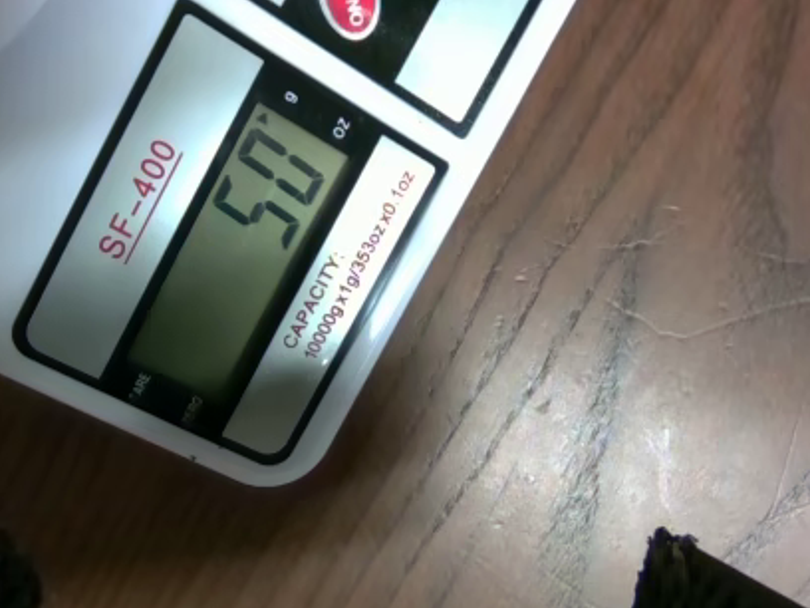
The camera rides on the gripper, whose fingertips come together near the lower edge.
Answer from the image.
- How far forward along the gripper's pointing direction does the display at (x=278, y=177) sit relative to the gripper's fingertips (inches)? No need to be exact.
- 2in
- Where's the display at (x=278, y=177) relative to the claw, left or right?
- left
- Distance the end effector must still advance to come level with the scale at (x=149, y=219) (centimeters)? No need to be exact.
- 5cm
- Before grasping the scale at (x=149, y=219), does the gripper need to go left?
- yes
